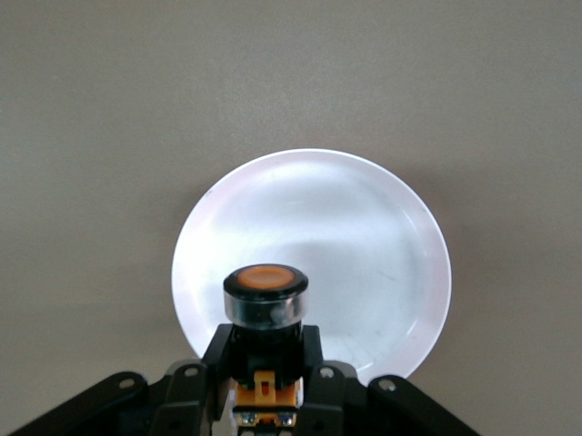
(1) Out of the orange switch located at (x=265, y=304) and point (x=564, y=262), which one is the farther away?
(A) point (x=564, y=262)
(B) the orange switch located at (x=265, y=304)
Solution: A
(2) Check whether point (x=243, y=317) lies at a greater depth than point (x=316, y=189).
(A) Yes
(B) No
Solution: B
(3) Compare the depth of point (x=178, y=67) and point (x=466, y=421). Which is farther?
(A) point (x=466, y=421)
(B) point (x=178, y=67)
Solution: A
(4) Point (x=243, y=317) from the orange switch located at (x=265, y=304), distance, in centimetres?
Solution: 1.1cm
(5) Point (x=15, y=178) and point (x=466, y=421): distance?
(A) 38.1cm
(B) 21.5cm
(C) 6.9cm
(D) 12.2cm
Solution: A
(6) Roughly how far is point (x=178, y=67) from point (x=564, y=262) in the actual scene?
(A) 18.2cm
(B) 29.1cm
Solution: B
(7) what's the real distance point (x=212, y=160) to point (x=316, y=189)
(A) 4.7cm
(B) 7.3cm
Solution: B
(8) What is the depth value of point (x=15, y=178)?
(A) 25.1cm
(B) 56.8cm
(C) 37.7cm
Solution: A
